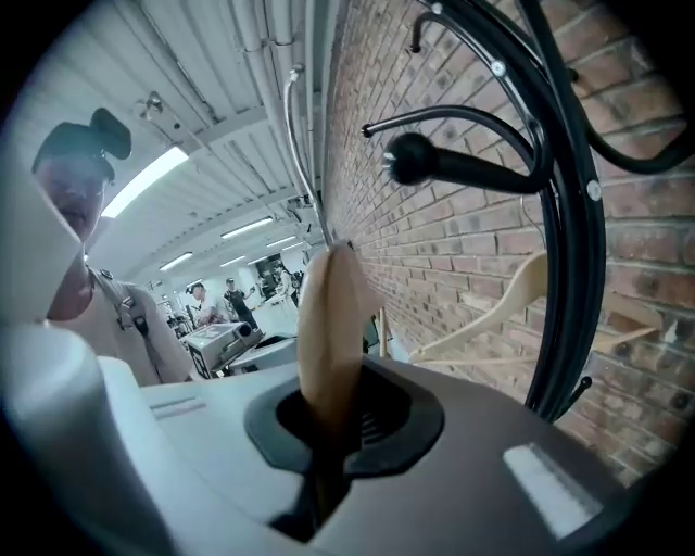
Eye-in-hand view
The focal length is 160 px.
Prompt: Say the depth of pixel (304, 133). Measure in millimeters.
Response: 1147 mm

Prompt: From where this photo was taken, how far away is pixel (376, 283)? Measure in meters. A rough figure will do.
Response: 1.48 m

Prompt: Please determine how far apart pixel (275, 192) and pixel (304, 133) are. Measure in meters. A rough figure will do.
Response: 2.04 m

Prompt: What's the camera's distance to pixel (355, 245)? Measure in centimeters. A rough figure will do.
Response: 173 cm

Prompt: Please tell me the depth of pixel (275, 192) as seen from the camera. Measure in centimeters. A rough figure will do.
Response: 285 cm

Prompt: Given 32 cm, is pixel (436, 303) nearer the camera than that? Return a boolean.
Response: false

